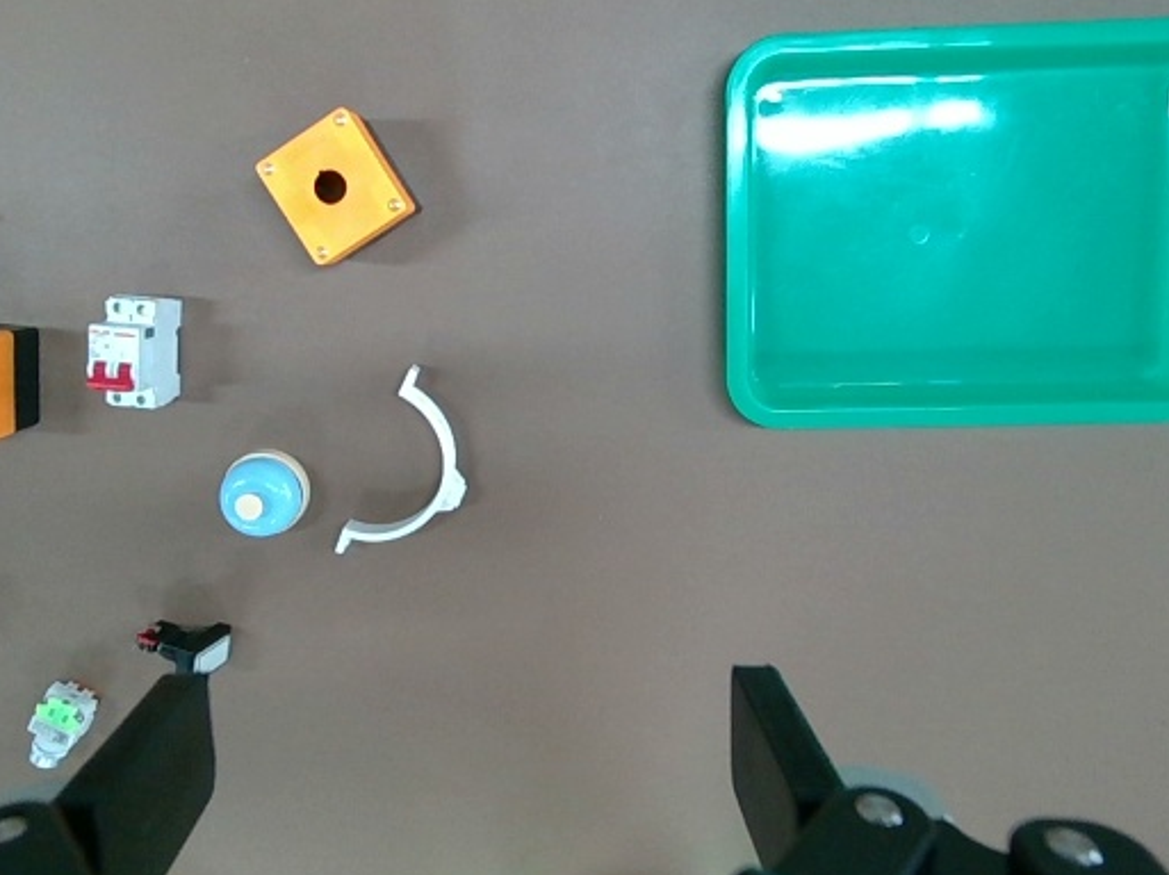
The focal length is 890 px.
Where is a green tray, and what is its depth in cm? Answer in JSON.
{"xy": [983, 217], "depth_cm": 60.7}
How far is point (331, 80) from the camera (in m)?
0.623
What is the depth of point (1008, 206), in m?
0.605
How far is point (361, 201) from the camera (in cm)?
57.2
